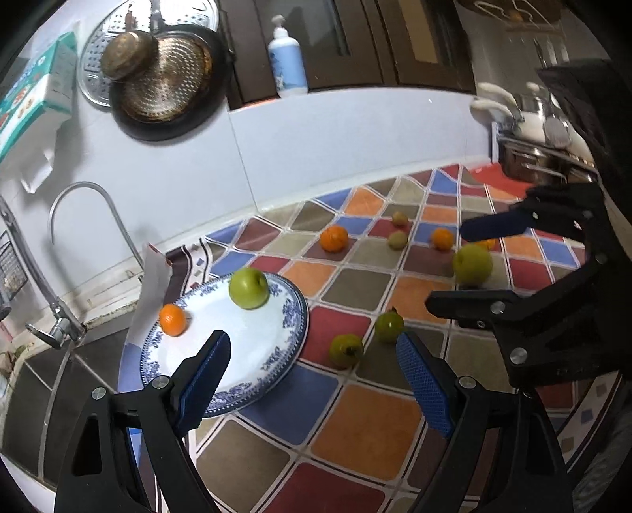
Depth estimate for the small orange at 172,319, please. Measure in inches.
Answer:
Roughly 10.1 inches.
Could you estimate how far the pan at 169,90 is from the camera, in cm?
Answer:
The camera is 25.3 centimetres from the pan at 169,90.
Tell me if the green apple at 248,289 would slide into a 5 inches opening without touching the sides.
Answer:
yes
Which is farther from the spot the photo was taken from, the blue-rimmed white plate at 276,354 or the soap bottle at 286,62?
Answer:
The soap bottle is more distant.
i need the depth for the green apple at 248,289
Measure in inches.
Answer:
The camera is 10.5 inches from the green apple at 248,289.
